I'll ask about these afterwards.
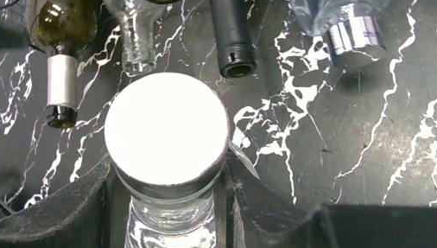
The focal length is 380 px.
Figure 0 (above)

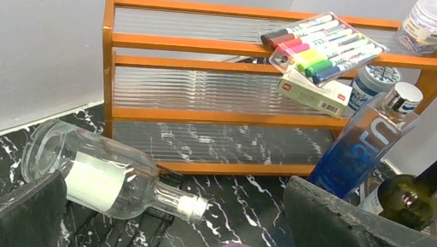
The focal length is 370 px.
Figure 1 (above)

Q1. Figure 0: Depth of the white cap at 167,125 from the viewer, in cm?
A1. The depth is 9.8 cm.

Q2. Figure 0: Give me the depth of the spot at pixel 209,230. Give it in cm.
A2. Roughly 17.4 cm.

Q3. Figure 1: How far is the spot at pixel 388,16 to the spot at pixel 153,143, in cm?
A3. 52.2 cm

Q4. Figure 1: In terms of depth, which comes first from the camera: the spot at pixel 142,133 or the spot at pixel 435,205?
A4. The spot at pixel 435,205 is nearer the lens.

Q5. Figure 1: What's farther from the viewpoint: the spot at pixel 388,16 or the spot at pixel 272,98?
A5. Farther: the spot at pixel 388,16

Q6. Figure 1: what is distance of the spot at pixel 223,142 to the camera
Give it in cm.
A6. Roughly 75.3 cm from the viewpoint.

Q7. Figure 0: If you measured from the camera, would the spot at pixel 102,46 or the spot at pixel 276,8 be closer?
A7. The spot at pixel 276,8.

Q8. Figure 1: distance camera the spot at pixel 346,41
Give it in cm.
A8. The depth is 51.0 cm.

